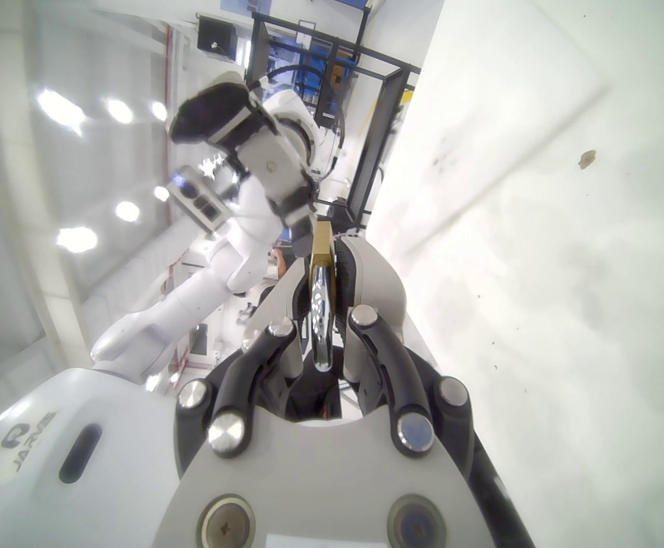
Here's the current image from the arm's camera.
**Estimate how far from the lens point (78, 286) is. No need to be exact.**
About 146 inches.

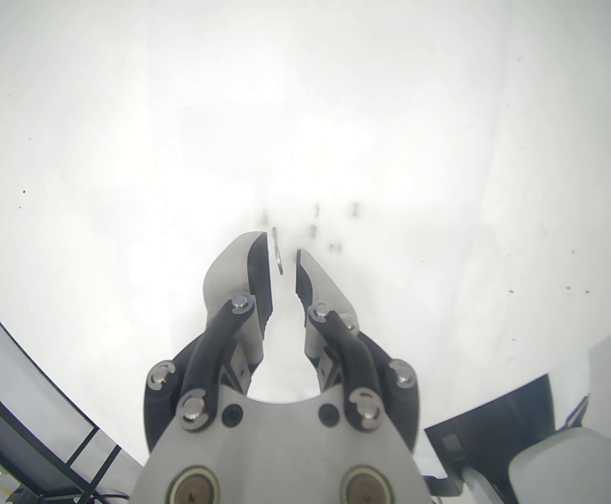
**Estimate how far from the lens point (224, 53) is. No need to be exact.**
About 5 inches.

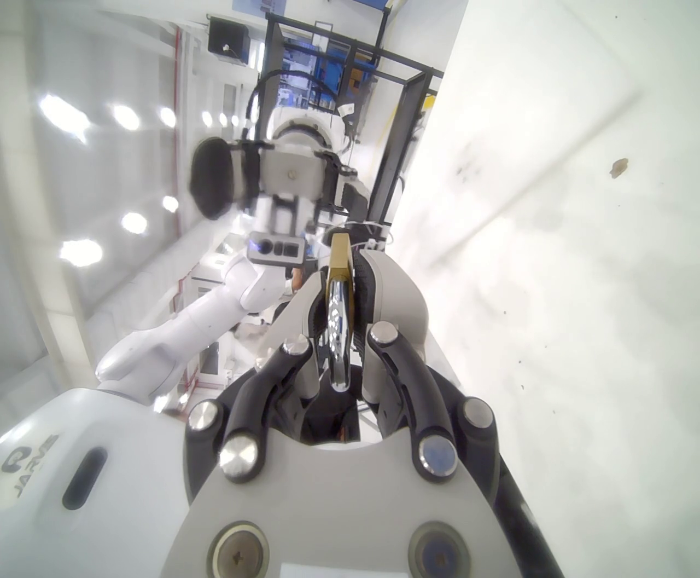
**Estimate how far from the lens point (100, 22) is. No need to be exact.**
About 110 inches.

